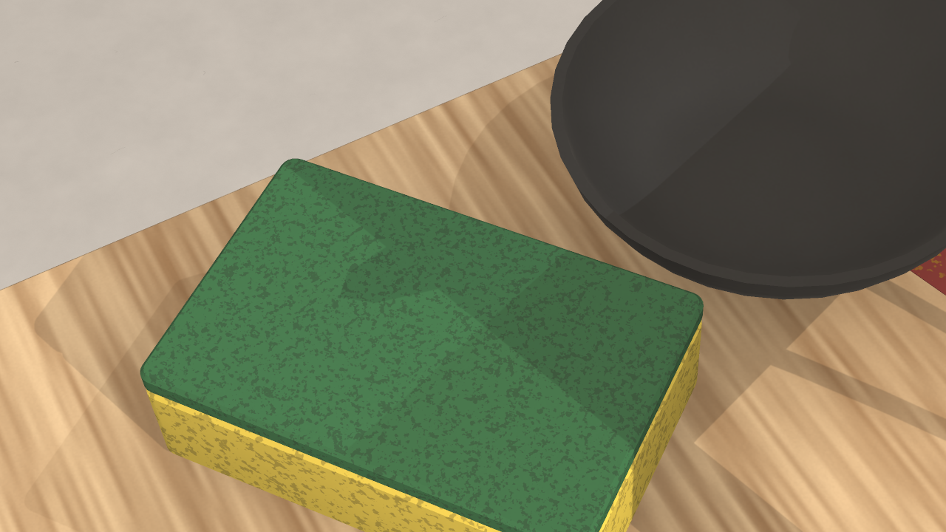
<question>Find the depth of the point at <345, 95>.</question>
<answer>1.671 metres</answer>
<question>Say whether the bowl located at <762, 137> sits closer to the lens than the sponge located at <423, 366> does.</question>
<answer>no</answer>
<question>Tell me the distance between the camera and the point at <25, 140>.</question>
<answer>1.658 metres</answer>
